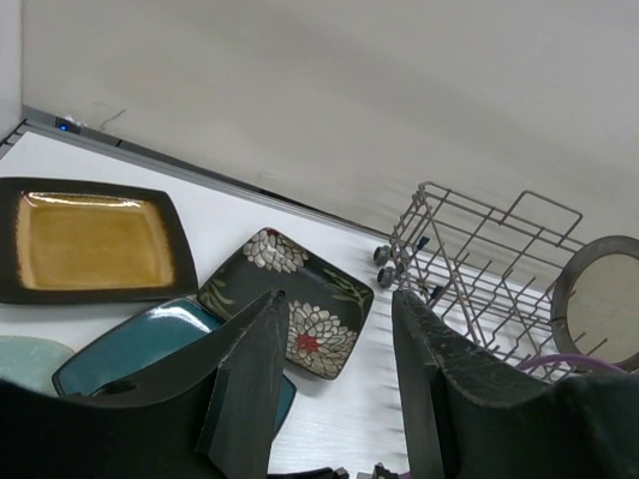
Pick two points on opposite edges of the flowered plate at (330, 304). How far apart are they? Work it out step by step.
True span ≈ 19.3 cm
Edges: (226, 260), (356, 339)
Span in pixels = √((356 − 226)² + (339 − 260)²) = 152 px
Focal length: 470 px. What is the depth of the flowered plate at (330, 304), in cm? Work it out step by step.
Depth = focal length × true span / span in pixels = 470 × 19.3 / 152 = 59.7 cm
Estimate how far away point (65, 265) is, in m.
0.496
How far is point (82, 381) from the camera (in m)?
0.395
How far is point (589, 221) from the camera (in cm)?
94.8
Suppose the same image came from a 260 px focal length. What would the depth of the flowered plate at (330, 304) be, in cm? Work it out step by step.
Depth = focal length × true span / span in pixels = 260 × 19.3 / 152 = 33.0 cm
